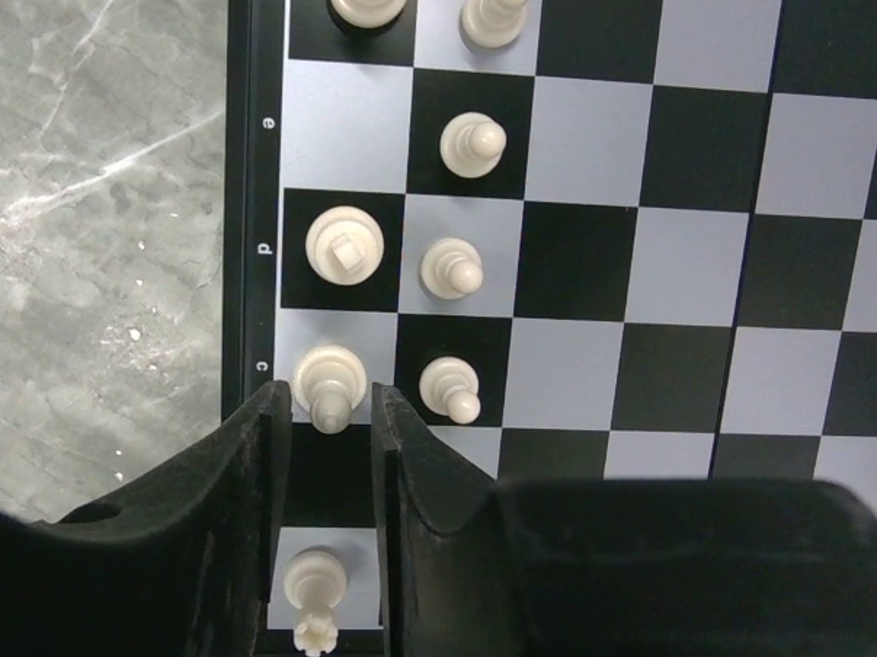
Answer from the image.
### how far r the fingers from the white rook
6.6 centimeters

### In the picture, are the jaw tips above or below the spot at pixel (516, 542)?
above

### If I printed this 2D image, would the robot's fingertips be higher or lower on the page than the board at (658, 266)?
lower

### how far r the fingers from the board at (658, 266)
9.7 centimeters

